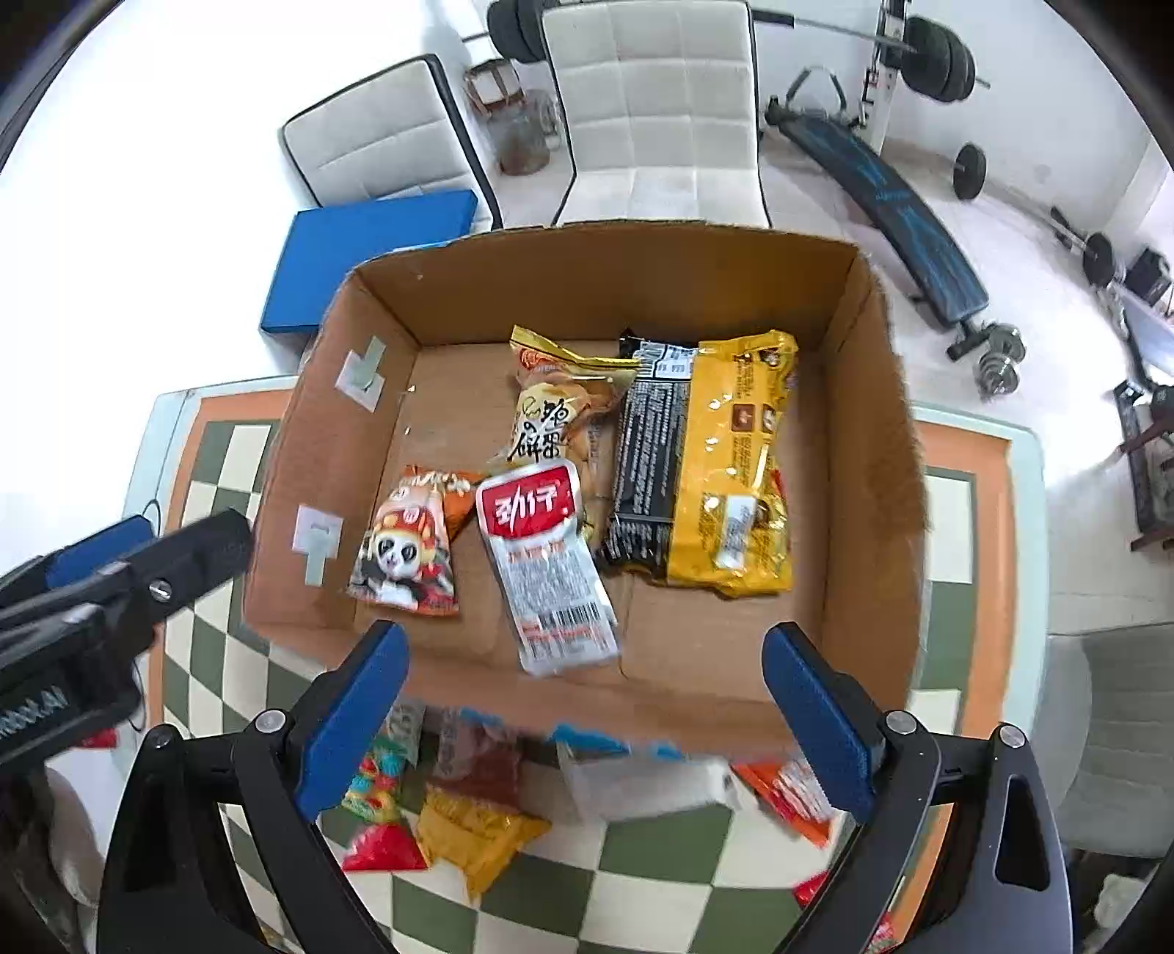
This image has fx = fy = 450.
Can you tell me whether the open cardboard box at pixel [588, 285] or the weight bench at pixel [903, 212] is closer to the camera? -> the open cardboard box
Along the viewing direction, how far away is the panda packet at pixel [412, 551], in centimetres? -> 26.5 centimetres
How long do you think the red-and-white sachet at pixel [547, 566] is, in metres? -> 0.129 metres
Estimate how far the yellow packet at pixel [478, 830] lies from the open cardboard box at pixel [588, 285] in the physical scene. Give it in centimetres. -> 35.9 centimetres
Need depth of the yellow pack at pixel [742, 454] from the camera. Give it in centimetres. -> 24.5 centimetres
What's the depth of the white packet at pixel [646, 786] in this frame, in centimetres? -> 25.0 centimetres
